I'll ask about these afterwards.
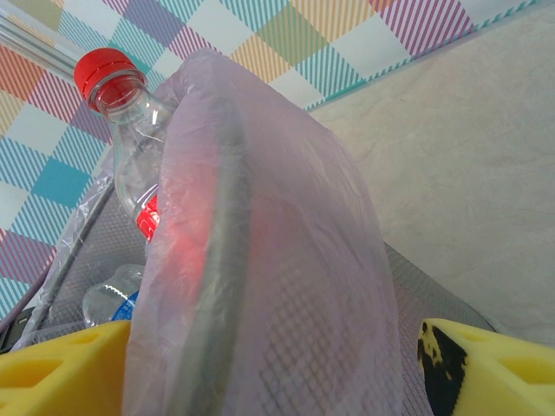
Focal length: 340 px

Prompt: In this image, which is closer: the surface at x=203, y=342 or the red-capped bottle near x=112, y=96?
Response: surface at x=203, y=342

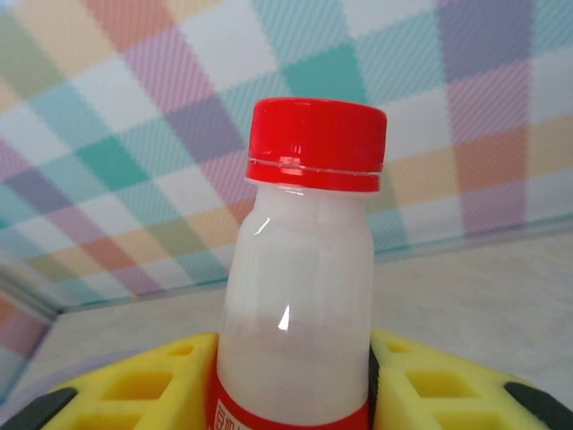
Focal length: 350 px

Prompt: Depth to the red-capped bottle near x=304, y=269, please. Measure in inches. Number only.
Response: 2.7

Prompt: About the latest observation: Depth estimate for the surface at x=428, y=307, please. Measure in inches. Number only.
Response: 19.5

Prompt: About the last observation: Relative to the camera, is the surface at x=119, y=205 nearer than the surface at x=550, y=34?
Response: No

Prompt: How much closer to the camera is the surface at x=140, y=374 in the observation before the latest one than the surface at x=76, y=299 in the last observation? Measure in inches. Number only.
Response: 31.0

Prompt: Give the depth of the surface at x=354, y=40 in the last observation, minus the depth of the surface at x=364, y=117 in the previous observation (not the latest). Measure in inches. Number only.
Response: -4.8

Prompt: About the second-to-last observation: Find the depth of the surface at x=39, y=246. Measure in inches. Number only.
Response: 27.9

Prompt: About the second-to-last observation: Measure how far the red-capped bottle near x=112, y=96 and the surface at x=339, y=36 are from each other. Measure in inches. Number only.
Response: 17.6

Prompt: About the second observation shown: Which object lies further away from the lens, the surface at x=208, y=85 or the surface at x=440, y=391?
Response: surface at x=208, y=85

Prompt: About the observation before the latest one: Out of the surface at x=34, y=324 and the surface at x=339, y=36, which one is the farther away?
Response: surface at x=339, y=36

